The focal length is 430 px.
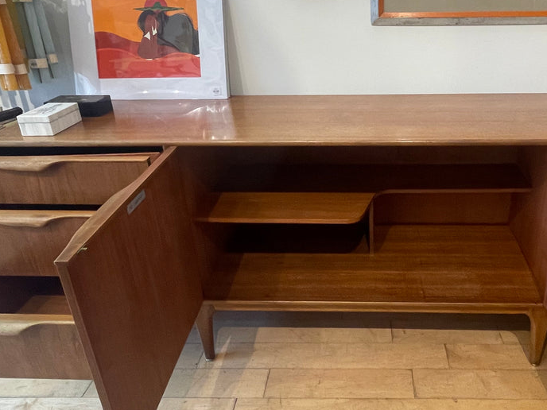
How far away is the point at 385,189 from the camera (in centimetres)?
129

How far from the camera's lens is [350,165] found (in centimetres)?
151

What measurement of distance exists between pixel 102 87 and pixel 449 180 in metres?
1.22

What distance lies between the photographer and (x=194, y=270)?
126 centimetres

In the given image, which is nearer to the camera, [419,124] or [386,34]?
[419,124]

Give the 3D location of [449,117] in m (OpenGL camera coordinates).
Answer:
(0.51, 0.25, -1.12)

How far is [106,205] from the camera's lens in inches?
34.3

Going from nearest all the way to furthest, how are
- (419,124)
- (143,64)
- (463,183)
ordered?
(419,124) → (463,183) → (143,64)

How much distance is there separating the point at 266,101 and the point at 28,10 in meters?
0.75

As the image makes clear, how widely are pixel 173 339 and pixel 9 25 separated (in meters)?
1.03

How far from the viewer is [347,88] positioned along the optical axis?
1458 mm

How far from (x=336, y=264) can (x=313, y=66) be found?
68 cm

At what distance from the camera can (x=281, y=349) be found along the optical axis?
141cm

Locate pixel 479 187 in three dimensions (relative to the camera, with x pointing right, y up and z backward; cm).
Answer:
(65, 6, -122)

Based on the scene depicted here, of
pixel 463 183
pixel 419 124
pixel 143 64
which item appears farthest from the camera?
pixel 143 64

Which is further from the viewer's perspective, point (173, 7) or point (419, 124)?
point (173, 7)

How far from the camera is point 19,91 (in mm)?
1720

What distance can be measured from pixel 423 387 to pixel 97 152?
1.08 metres

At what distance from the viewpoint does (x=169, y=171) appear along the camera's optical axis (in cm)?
109

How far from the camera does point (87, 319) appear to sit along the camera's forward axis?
2.58 ft

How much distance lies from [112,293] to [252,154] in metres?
0.84

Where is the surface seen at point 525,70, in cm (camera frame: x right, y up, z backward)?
(86, 46, -127)

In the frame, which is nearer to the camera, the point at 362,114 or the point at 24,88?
the point at 362,114
